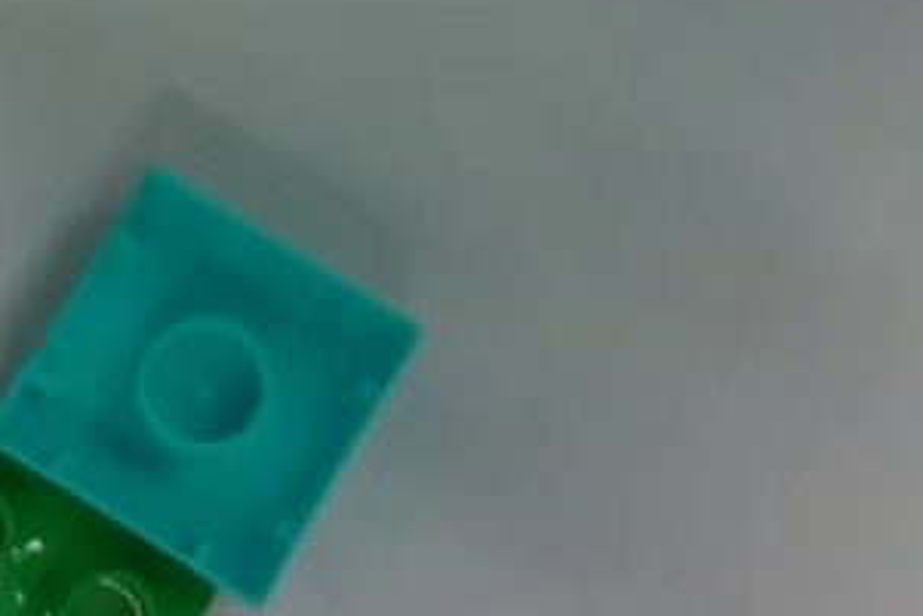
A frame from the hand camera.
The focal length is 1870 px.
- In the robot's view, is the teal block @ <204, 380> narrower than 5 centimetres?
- Yes
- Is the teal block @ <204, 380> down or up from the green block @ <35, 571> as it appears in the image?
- Up
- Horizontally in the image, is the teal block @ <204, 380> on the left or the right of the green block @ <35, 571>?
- Right
